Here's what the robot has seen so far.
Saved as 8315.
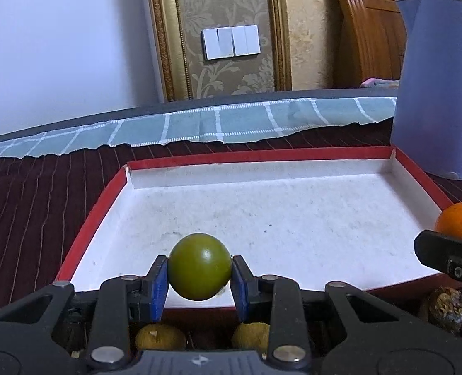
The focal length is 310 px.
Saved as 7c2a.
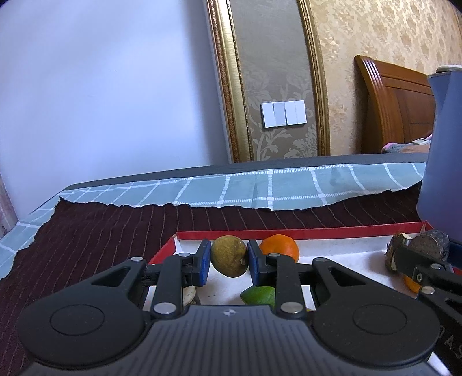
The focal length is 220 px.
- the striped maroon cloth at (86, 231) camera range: 0.342 m
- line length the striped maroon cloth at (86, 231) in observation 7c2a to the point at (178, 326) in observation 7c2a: 0.389 m
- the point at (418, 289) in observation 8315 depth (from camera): 0.177 m
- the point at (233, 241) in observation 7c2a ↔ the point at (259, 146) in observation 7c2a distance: 0.679 m
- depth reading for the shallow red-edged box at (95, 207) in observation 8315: 0.260 m
